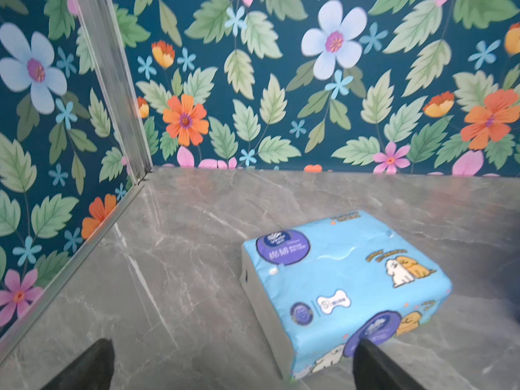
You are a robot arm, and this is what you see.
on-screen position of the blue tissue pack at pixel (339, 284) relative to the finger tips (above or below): above
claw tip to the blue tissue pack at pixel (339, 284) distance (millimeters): 116
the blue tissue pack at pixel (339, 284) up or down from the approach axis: down
